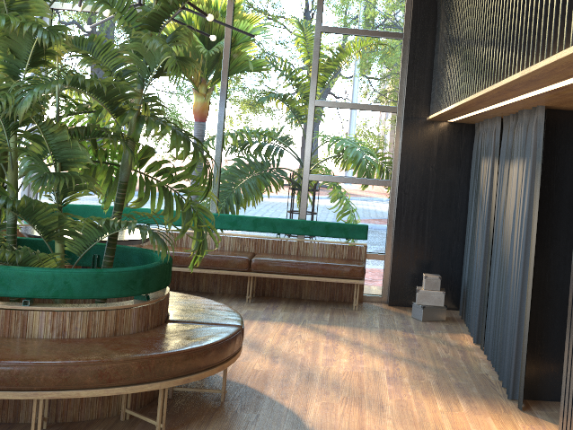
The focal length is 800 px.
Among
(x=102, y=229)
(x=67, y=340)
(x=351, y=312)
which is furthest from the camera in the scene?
(x=351, y=312)

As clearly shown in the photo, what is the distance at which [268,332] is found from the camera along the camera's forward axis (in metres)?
7.09

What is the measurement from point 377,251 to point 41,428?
4.83 m

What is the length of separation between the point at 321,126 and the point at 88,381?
5.03 metres

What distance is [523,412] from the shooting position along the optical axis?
519 cm

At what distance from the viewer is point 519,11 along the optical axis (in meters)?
3.86

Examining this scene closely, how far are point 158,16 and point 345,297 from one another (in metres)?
4.37

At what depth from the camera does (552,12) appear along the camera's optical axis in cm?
317

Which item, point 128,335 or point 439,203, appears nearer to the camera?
point 128,335

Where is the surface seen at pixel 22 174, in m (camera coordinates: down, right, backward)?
(-0.23, -1.42, -4.57)

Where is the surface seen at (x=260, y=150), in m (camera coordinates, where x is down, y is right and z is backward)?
(-0.71, -0.29, -8.83)

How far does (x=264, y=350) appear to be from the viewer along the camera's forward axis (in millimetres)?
6477

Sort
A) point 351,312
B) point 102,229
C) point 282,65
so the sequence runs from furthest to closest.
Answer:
point 282,65 > point 351,312 > point 102,229

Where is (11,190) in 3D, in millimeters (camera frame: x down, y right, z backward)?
(-163, -1713, -5310)

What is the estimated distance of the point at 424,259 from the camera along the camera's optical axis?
853cm

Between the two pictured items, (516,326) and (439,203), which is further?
(439,203)

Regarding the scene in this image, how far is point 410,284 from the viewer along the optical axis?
8.57 meters

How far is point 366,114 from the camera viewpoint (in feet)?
28.5

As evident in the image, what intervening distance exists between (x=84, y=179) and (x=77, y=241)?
1.78ft

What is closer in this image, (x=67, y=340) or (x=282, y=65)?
(x=67, y=340)

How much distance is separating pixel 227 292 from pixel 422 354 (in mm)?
2819

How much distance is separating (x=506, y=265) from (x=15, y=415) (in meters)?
3.45

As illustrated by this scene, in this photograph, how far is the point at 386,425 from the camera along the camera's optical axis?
4.84 m
